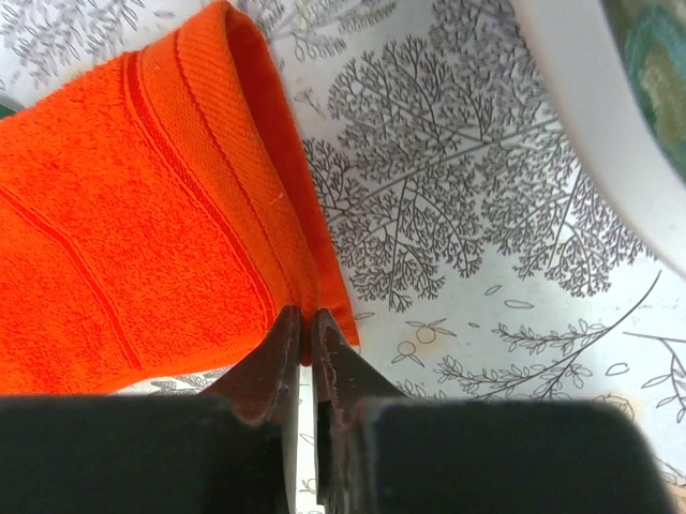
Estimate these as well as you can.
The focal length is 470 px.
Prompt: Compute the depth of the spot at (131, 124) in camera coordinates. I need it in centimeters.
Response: Around 15.3 cm.

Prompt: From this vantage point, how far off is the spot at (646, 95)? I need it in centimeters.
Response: Around 11.3 cm.

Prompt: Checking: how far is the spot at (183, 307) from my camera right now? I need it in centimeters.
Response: Around 17.6 cm.

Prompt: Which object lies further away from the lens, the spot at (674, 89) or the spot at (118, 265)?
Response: The spot at (118, 265).

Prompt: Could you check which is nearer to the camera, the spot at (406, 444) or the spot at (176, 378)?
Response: The spot at (406, 444).

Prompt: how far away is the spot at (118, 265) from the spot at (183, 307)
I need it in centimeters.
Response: Around 3.1 cm.

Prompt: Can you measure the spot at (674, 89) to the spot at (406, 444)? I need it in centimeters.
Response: Around 10.5 cm.

